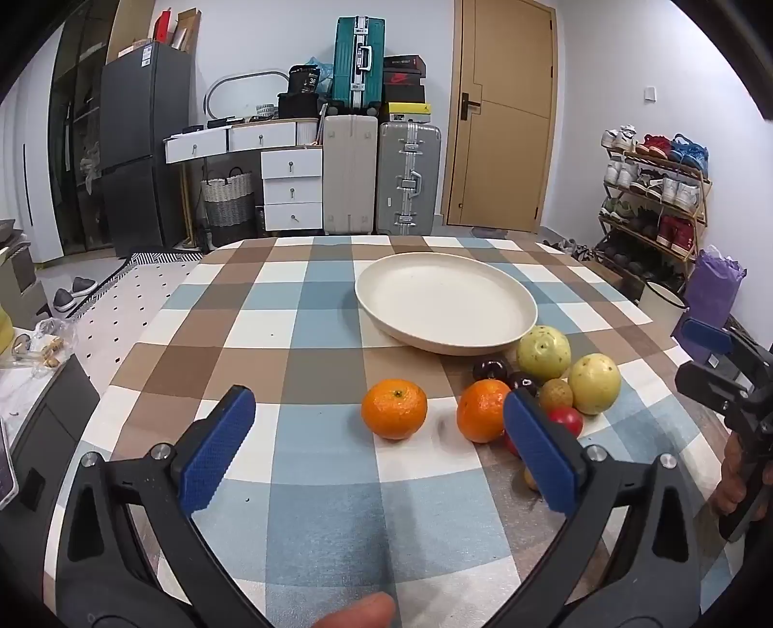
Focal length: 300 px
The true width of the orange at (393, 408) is 4.1 centimeters.
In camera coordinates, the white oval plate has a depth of 33.0 centimeters.
